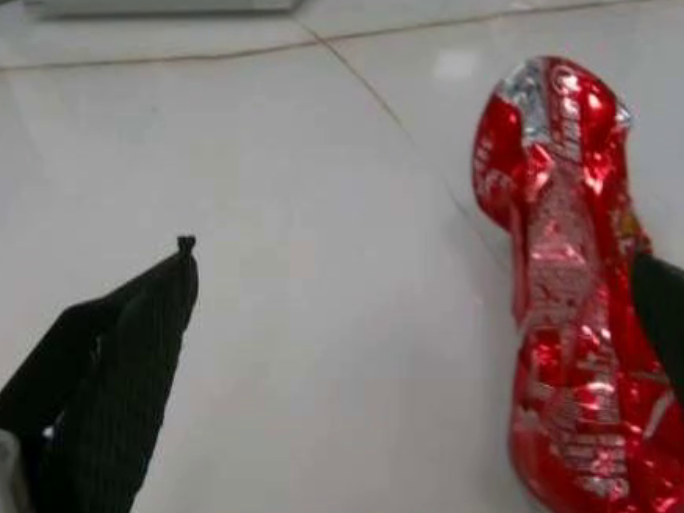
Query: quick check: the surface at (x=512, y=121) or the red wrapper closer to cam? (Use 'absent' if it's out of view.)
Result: the red wrapper
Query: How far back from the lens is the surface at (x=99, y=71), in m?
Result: 0.408 m
